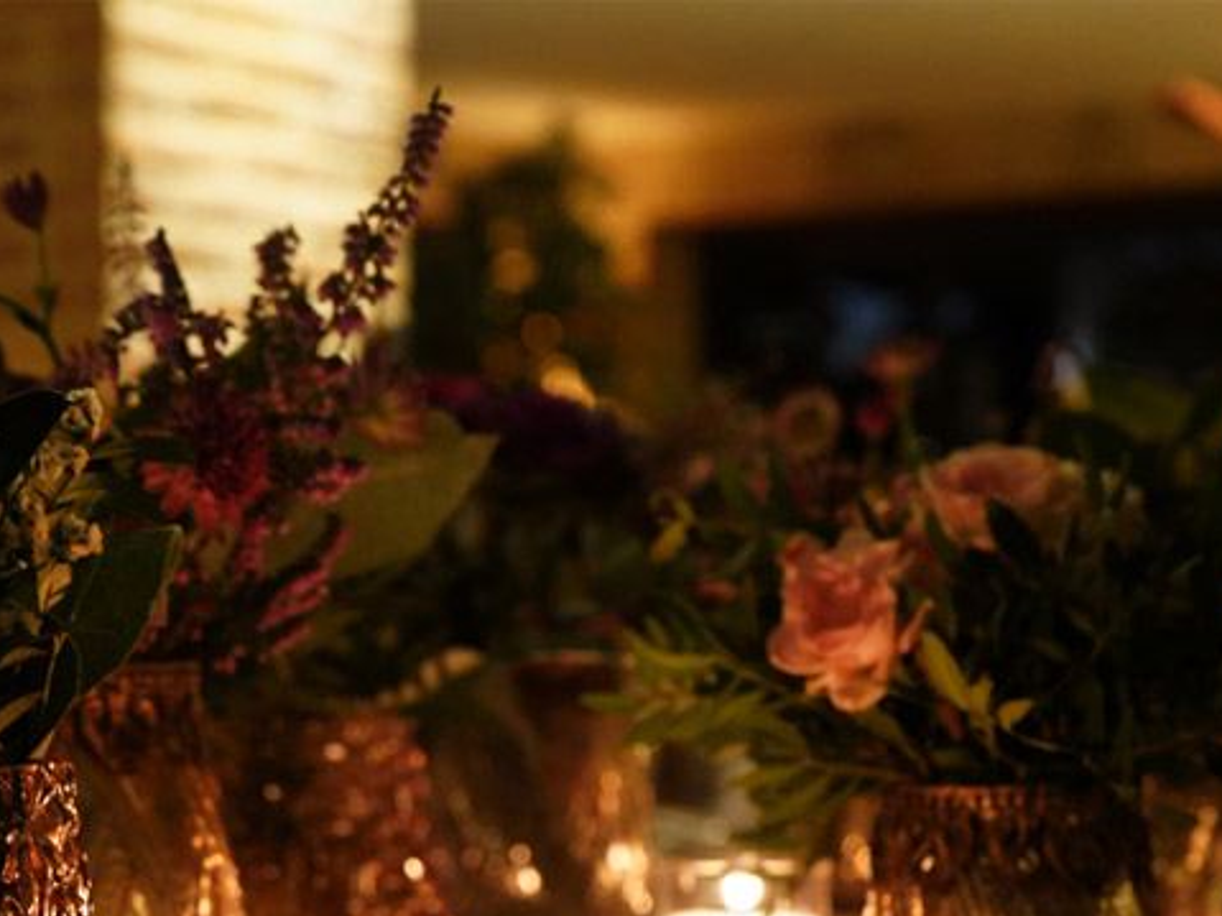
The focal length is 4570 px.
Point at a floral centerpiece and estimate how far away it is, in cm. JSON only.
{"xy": [266, 657], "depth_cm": 116.2}
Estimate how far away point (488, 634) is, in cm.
145.5
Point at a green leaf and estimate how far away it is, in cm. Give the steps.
Position in the image: (394, 498)
Edges: (281, 562), (493, 437)
Apparent size = √((493 - 281)² + (562 - 437)²) = 246 px
Real size ≈ 6.4 cm
Depth = focal length × real size / apparent size = 4570 × 6.4 / 246 = 118.9 cm
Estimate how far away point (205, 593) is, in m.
1.140
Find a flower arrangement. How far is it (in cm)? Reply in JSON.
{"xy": [1003, 608], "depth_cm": 113.4}
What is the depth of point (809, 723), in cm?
117.5
